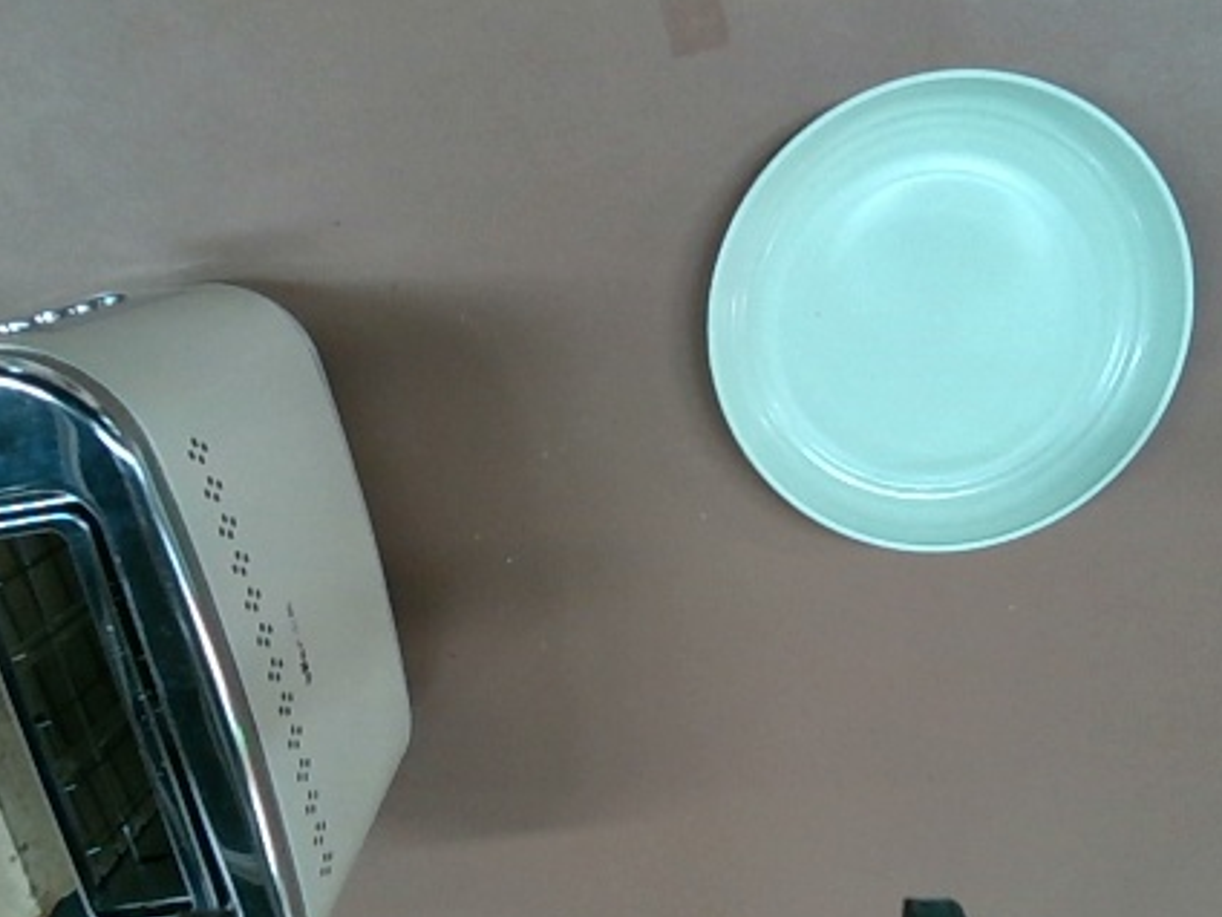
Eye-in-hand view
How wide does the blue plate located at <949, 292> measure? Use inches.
The blue plate located at <949, 292>: about 7.9 in.
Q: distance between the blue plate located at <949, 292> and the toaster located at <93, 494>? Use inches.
Best guess: 13.3 in.
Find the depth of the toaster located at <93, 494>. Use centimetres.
I'd estimate 32.6 cm.
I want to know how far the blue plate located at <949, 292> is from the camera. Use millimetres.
The camera is 476 mm from the blue plate located at <949, 292>.
